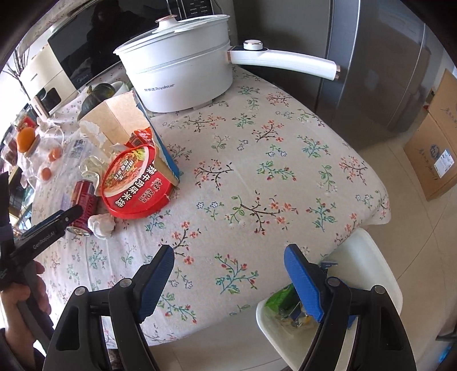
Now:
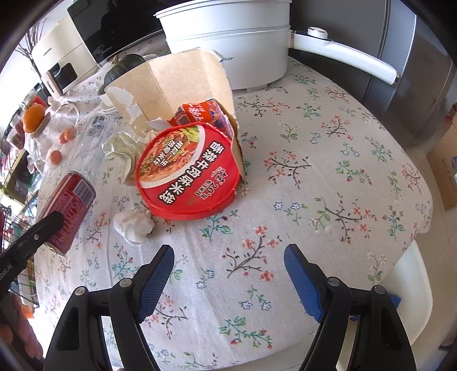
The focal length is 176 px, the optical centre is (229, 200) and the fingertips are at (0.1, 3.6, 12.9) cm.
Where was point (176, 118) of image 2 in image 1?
[131, 141]
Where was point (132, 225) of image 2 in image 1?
[98, 223]
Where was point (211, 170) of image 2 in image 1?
[151, 181]
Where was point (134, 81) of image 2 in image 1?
[98, 116]
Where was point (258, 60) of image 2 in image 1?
[196, 82]
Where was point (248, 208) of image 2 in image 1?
[177, 208]
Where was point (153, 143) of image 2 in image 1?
[114, 163]
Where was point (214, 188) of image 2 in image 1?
[152, 194]
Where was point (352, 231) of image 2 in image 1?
[267, 223]
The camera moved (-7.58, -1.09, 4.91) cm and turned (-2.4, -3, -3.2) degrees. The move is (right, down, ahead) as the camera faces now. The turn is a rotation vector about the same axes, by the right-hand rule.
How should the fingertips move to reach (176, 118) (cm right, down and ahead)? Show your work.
Match in image 1: (131, 141)
Lens distortion: too large to triangulate
Estimated depth ≈ 20.2 cm
Right of the camera ≈ -6.8 cm
Down from the camera ≈ -10.7 cm
Offset = (right, down, depth) - fingertips = (-6.8, -10.7, 20.2) - (0.1, 3.6, 12.9) = (-6.9, -14.3, 7.3) cm
Would the fingertips close on that exact spot? no
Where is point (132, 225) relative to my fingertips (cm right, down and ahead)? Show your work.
Match in image 1: (98, 223)
Lens distortion: too large to triangulate
Estimated depth ≈ 15.4 cm
Right of the camera ≈ -9.6 cm
Down from the camera ≈ 2.4 cm
Offset = (right, down, depth) - fingertips = (-9.6, 2.4, 15.4) - (0.1, 3.6, 12.9) = (-9.7, -1.2, 2.5) cm
Would the fingertips close on that exact spot? no
